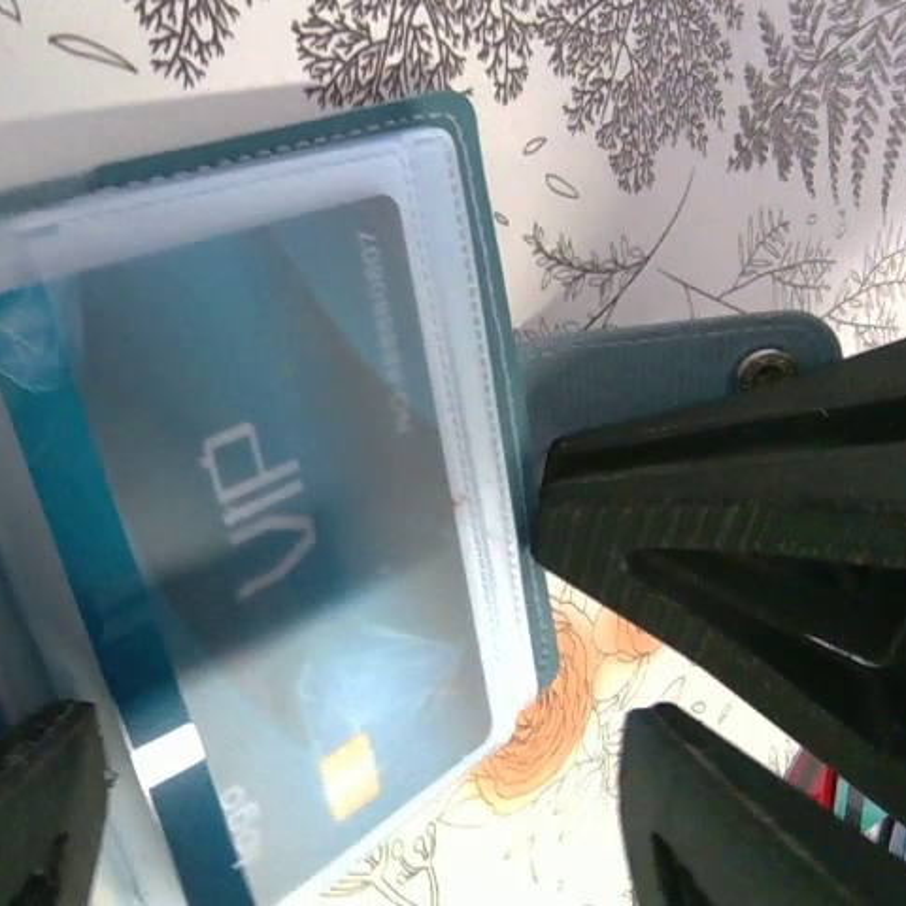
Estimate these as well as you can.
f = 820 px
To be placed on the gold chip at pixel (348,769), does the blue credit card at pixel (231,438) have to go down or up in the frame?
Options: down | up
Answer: down
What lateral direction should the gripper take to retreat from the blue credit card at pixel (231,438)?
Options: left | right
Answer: right
